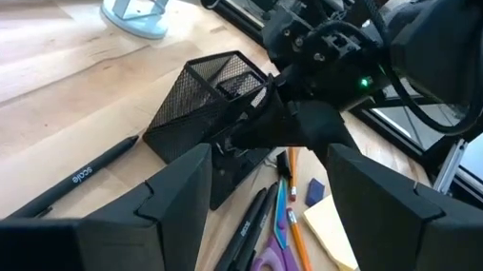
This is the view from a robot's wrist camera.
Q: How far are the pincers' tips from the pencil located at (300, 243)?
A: 0.245m
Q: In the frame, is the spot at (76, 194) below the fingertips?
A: yes
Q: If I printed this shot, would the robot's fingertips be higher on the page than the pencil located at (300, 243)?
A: yes
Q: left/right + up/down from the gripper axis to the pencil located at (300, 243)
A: right by 0.048m, then down by 0.188m
